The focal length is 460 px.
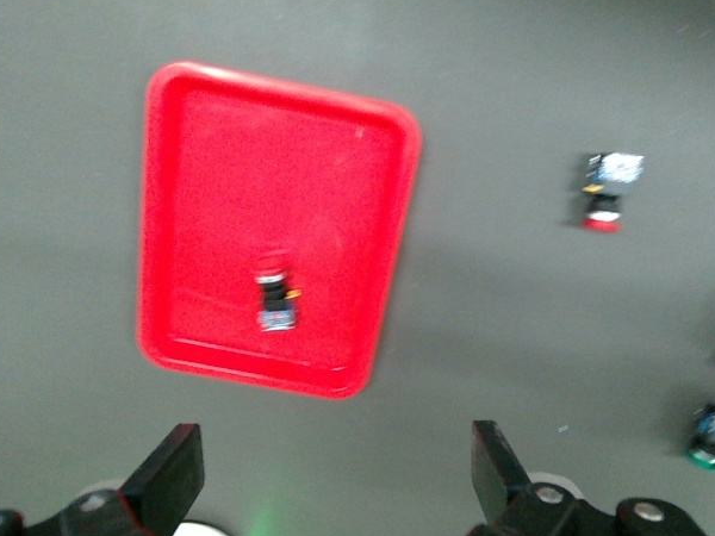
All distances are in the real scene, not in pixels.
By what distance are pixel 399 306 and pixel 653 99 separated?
0.337 meters

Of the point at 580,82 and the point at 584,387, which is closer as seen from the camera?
the point at 580,82

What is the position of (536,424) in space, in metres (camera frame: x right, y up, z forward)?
(0.228, -0.200, 0.576)

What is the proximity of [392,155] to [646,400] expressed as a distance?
1.434 ft

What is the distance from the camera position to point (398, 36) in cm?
44.9

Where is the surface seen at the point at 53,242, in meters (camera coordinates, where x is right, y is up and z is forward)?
(-0.344, 0.029, 0.527)

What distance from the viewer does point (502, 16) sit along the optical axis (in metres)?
0.439

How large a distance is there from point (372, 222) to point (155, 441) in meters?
0.410

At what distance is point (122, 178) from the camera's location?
0.502 meters

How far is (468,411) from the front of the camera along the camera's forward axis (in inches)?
22.58

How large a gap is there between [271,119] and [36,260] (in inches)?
12.59

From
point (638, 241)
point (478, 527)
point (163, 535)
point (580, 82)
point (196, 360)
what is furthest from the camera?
point (196, 360)

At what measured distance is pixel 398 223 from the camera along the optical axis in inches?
18.96

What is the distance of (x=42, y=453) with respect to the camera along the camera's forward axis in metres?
0.619

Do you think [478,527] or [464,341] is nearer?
[478,527]

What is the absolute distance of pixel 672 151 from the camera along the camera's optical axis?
47.0cm

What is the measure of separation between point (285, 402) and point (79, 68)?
0.428 metres

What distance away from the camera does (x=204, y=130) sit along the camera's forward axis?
0.482m

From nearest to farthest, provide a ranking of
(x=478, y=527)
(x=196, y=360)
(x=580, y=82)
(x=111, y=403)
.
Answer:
1. (x=478, y=527)
2. (x=580, y=82)
3. (x=196, y=360)
4. (x=111, y=403)

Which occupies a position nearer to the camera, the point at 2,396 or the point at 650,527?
the point at 650,527

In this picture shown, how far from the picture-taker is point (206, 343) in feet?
1.830

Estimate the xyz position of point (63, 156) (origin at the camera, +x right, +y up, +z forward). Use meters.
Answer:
(-0.312, 0.118, 0.497)

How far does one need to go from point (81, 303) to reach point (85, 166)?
0.533 ft
